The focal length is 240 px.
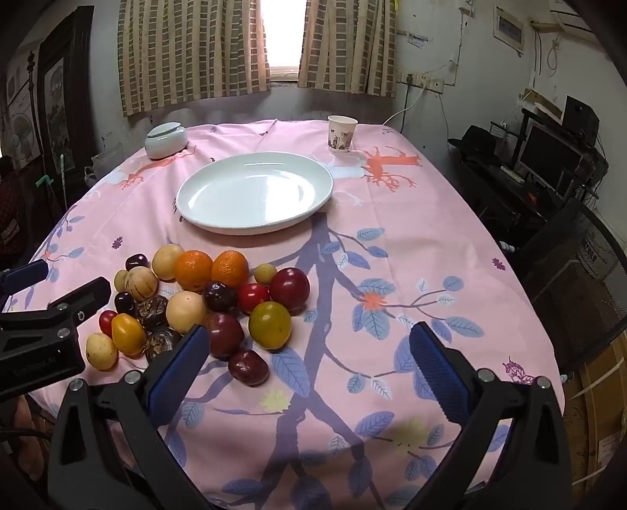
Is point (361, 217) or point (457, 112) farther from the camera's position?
point (457, 112)

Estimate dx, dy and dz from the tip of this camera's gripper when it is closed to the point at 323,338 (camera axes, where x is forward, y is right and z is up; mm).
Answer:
(88, 11, -40)

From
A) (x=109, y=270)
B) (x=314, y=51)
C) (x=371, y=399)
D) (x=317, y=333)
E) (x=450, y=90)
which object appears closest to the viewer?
(x=371, y=399)

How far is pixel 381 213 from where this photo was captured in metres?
0.356

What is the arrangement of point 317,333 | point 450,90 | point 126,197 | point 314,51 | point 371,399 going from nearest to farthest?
point 371,399 < point 317,333 < point 126,197 < point 314,51 < point 450,90

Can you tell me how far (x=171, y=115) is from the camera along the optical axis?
1.060m

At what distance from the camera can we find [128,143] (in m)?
1.115

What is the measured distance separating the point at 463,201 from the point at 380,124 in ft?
3.109

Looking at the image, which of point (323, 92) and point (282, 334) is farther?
point (323, 92)

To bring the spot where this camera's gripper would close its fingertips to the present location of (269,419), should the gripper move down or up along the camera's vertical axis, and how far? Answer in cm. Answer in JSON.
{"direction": "down", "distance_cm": 8.3}

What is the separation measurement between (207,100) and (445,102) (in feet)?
4.379

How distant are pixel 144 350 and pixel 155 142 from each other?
1.970 feet

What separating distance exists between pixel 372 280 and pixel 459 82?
4.651 ft

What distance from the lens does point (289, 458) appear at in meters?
0.119

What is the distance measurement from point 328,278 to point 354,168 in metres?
0.296

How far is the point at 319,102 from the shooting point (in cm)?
107.4

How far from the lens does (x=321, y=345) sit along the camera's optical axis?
0.694 ft

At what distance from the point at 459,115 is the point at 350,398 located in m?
1.517

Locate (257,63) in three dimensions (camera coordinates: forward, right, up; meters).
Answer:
(0.875, -0.259, 0.937)

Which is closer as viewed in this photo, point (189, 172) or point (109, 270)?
point (109, 270)

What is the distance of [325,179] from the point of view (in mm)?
390

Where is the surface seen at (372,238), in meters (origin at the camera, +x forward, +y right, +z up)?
(0.315, 0.083, 0.024)

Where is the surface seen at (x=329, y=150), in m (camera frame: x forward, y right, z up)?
(0.556, 0.047, 0.263)

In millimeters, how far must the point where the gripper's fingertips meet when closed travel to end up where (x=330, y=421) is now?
91

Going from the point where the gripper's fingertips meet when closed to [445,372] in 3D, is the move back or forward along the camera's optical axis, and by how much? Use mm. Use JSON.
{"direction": "back", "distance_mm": 58}

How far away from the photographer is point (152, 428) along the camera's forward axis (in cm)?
4.1

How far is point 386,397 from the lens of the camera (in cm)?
16.7
